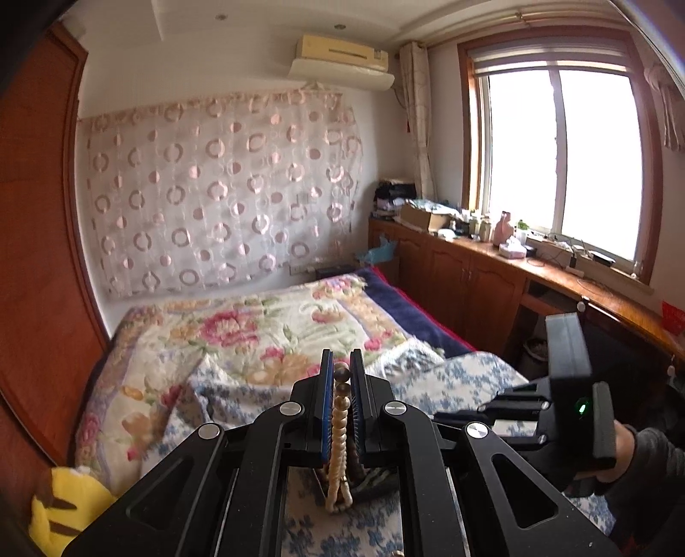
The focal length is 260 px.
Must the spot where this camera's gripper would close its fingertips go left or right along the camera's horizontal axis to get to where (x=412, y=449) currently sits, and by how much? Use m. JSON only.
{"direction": "right", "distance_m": 0.019}

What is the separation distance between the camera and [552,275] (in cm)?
105.8

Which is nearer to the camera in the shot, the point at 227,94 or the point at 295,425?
the point at 295,425

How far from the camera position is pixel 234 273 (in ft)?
6.506

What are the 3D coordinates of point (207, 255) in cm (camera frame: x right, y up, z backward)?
(-103.4, 27.7, -183.0)

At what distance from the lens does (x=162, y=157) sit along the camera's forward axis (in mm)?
1388

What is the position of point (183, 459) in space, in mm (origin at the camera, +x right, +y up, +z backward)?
(-43, -45, -51)

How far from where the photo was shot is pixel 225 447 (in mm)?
63

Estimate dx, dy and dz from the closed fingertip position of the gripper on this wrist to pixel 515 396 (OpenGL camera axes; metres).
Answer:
(0.165, -0.066, -0.067)

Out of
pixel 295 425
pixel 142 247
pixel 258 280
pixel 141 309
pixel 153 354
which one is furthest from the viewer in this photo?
pixel 258 280

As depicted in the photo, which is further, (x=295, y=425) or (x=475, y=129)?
(x=475, y=129)

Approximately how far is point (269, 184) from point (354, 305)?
1.206 meters

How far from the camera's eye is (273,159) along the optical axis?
1780 mm

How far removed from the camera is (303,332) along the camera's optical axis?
109.0 cm

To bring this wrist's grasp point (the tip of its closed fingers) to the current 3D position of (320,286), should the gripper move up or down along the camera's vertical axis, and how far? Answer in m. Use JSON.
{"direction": "up", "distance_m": 0.061}

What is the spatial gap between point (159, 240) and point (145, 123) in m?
0.926

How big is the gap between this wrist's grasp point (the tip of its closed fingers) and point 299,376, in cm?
75.8

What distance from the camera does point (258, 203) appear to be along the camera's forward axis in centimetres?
187.0

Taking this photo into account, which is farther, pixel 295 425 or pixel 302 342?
pixel 302 342

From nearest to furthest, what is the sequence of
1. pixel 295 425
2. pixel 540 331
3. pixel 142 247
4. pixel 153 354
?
pixel 295 425 → pixel 153 354 → pixel 540 331 → pixel 142 247

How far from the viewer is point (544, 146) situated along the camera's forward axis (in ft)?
3.860

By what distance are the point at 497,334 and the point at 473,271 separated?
410 mm

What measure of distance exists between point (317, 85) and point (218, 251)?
5.181ft

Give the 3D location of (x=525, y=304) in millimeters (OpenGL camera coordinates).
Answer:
(966, -68, -1153)

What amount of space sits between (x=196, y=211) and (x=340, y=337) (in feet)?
4.769

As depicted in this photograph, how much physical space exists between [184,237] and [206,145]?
2.309 feet

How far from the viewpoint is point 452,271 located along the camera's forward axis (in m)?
1.602
